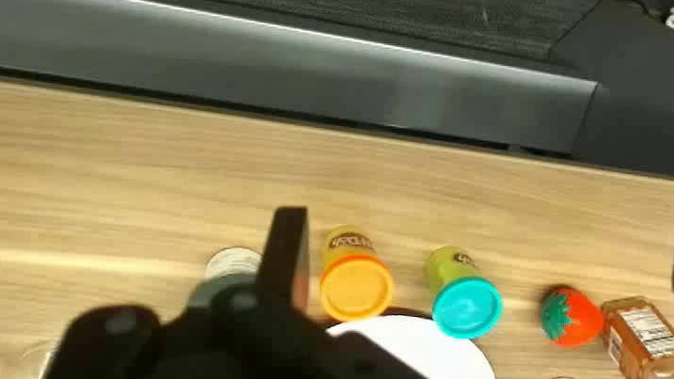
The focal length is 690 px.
The picture puts the orange lid at pixel (355, 280) at a depth of 45.9 cm.
A grasp on the orange lid at pixel (355, 280) requires a jaw opening of about 5.0 cm.
